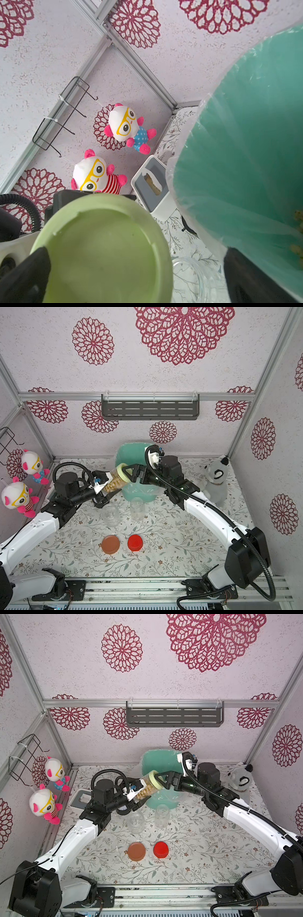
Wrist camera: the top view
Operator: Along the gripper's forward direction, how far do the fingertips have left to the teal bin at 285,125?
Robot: About 0.166 m
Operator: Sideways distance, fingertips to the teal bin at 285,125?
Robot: Right: 0.192 m
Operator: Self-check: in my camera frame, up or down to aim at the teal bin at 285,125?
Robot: Up
